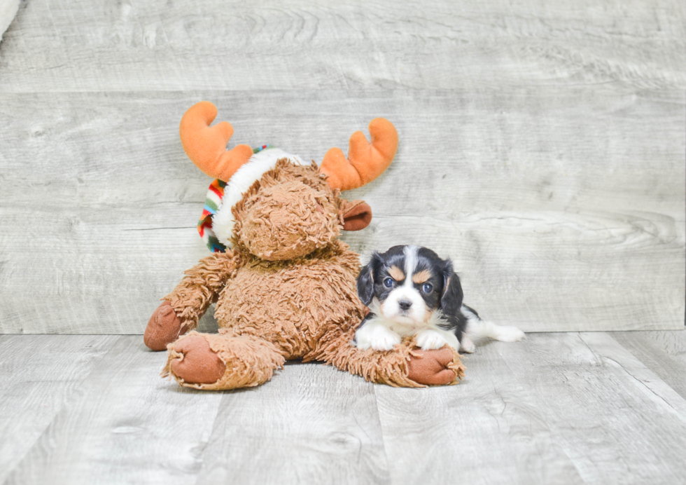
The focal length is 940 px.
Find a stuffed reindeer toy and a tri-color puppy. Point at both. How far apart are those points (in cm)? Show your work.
Stuffed reindeer toy: at (281, 267), depth ≈ 115.2 cm
Tri-color puppy: at (419, 303), depth ≈ 105.8 cm
Offset in the image plane ≈ 16.6 cm
Depth offset = 115.2 − 105.8 = 9.4 cm
Distance = √(offset in the image plane² + depth offset²) = √(16.6² + 9.4²) = 19.1 cm
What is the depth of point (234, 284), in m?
1.16
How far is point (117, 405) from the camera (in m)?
1.01
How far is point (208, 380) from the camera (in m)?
1.03
